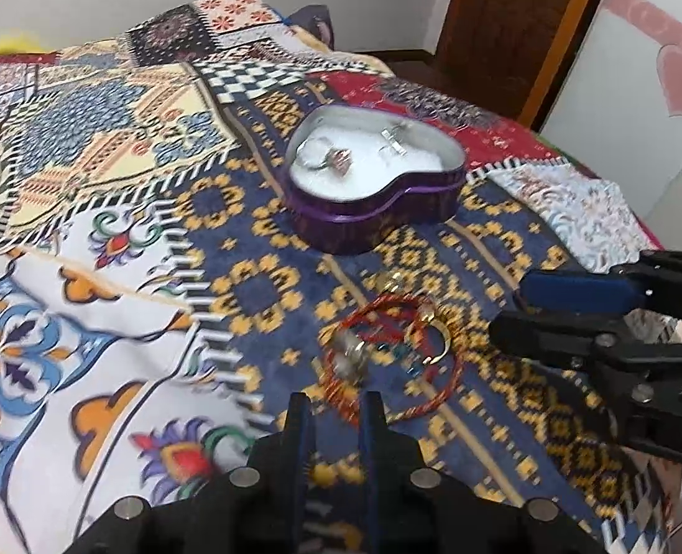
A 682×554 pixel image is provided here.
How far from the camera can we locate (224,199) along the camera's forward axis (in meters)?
0.210

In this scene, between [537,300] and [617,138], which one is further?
[617,138]

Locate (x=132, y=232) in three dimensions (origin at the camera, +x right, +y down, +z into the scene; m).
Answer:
(-0.116, -0.027, 0.191)

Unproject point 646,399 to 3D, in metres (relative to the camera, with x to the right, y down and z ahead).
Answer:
(0.082, 0.031, 0.074)

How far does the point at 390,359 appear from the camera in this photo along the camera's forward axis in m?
0.154

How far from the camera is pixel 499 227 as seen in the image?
0.659 feet

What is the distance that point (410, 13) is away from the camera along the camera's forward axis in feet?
5.635

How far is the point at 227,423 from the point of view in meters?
0.121

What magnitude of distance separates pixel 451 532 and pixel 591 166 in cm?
124.9

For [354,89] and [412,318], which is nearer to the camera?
[412,318]

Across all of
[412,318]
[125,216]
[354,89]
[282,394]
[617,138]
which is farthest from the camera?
[617,138]

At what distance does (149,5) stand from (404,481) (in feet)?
4.946

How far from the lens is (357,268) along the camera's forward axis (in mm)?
185

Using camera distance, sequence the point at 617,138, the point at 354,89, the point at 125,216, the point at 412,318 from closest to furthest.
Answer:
the point at 412,318
the point at 125,216
the point at 354,89
the point at 617,138

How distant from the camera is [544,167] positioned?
262mm

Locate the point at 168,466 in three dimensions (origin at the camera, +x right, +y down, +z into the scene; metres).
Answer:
(-0.052, 0.056, 0.096)

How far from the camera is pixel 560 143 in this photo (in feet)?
3.394

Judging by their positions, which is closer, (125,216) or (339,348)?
(339,348)

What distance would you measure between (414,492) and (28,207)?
0.913 ft

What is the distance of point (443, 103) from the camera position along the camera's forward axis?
0.301m

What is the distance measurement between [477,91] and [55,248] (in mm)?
2129

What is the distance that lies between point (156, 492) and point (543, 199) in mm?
248

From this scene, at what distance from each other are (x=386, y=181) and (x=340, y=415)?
0.127 metres
